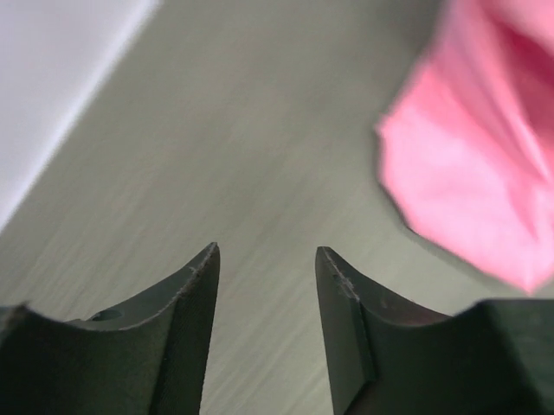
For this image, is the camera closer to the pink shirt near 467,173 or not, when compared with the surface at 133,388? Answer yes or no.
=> No.
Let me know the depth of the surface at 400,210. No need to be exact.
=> 15 in.
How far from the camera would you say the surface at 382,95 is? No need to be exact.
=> 16 in.
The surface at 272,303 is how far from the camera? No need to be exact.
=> 16 in.
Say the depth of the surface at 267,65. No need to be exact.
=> 17 in.
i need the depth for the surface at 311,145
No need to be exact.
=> 16 in.
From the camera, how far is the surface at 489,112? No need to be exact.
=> 14 in.
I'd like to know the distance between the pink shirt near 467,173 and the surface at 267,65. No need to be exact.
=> 11 in.
